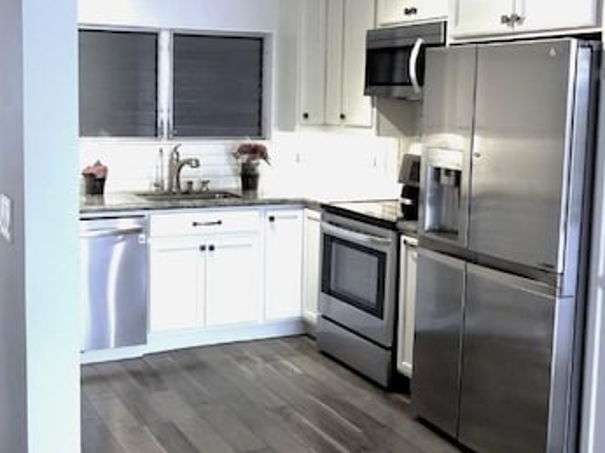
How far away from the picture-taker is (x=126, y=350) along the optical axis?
4685mm

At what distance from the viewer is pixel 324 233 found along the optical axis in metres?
4.80

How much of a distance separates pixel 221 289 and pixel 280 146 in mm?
1200

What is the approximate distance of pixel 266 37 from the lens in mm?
5406

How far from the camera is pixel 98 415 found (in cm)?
385

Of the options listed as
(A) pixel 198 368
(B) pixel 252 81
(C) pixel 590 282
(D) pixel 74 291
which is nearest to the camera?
(D) pixel 74 291

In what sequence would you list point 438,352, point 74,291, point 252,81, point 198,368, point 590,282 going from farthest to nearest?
1. point 252,81
2. point 198,368
3. point 438,352
4. point 590,282
5. point 74,291

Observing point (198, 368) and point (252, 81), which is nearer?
point (198, 368)

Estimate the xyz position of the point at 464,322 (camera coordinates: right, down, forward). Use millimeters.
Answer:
(711, 422, 3537)

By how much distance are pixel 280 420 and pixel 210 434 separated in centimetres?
37

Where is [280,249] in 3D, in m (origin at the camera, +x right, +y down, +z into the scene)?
(-0.14, 0.14, 5.03)

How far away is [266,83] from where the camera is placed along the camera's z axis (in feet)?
18.0

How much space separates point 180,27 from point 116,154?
37.5 inches

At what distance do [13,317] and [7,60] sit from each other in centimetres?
67

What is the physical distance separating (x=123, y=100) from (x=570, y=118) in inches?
120

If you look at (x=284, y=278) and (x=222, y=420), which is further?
(x=284, y=278)

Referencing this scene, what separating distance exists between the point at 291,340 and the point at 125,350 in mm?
1093

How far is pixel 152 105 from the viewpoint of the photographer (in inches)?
202

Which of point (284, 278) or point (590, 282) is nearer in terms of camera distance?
point (590, 282)

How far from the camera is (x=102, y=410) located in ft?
12.8

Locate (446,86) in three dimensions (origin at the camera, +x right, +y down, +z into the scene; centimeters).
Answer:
(66, -64, 358)

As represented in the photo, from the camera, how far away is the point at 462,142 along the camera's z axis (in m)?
3.48

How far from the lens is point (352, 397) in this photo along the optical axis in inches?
165
